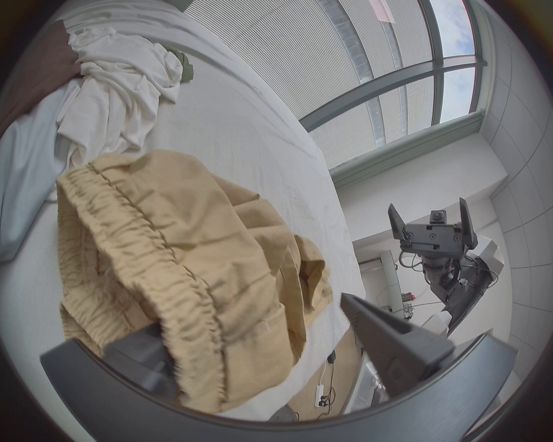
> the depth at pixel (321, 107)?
About 1134 mm.
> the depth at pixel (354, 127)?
About 1224 mm.
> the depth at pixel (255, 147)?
About 341 mm.
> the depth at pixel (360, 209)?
About 1779 mm.
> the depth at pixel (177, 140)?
About 172 mm.
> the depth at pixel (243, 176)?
About 271 mm.
